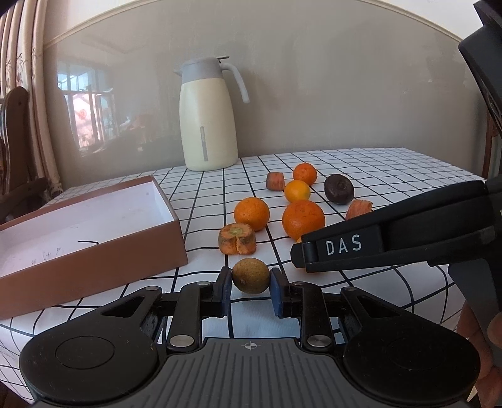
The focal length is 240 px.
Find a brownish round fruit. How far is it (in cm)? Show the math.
Position in the image: (250, 272)
Edges: (250, 257), (250, 294)
Size in the image = 294 - 257 = 37 px
Actual size ~ 2.3 cm
Depth = focal length * actual size / size in the image = 240 * 2.3 / 37 = 14.9 cm
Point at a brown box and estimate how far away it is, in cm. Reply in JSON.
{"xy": [51, 261], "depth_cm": 14.2}
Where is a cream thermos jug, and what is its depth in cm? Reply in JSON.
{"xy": [206, 114], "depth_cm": 47.7}
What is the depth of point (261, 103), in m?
0.60
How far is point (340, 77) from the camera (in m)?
0.59
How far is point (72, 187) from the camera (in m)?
0.58
